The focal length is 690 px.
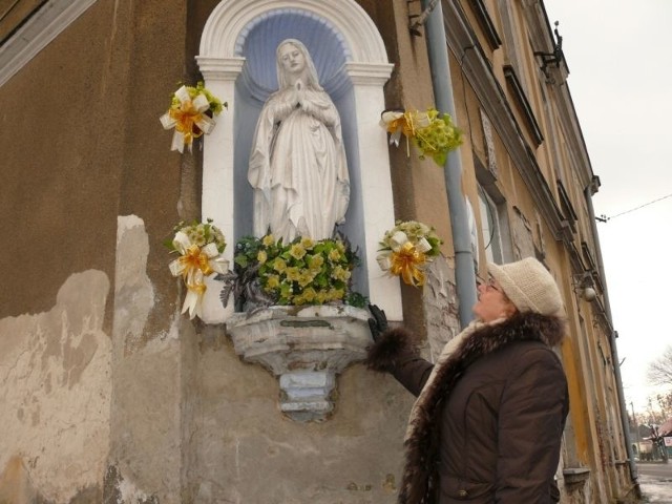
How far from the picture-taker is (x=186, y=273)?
3.86 metres

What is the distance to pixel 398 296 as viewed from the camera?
4.26 metres

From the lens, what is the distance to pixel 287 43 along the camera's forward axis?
4.76m

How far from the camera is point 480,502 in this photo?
8.56 feet

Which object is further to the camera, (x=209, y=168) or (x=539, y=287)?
(x=209, y=168)

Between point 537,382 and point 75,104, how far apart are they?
13.3 feet

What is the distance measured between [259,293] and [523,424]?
6.02ft

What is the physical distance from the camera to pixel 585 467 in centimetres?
926

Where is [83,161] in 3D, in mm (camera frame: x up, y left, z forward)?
(639, 1777, 4848)

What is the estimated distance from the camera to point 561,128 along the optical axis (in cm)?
1831

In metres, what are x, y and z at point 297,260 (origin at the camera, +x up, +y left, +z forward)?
(-0.05, 0.22, 3.88)

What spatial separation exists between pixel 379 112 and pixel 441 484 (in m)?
2.71

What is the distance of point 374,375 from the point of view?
4129mm

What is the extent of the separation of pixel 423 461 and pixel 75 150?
11.3 ft

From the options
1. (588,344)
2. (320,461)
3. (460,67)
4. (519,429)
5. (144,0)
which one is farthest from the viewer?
(588,344)

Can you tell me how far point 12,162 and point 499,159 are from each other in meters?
5.50

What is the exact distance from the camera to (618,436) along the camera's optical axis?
17094 mm

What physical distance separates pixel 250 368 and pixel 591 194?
22463 mm

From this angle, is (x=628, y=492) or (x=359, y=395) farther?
(x=628, y=492)

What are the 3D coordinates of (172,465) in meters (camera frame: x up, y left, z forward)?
(-1.14, 0.87, 3.68)

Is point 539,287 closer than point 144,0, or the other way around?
point 539,287

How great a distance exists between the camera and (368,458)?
4.01 m

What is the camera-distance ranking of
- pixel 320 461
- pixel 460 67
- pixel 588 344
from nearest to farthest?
pixel 320 461
pixel 460 67
pixel 588 344
